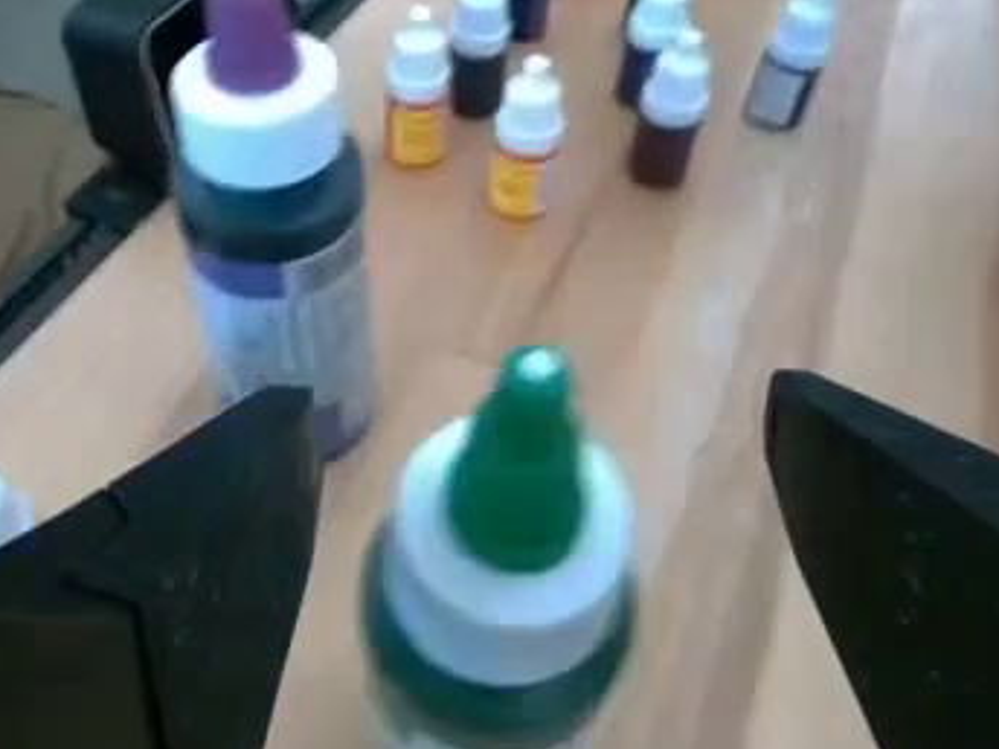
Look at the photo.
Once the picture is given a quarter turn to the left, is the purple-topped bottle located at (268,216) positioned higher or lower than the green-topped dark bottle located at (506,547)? lower
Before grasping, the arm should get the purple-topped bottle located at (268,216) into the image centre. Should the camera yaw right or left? left
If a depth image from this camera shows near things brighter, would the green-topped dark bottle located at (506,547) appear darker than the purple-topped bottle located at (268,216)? no
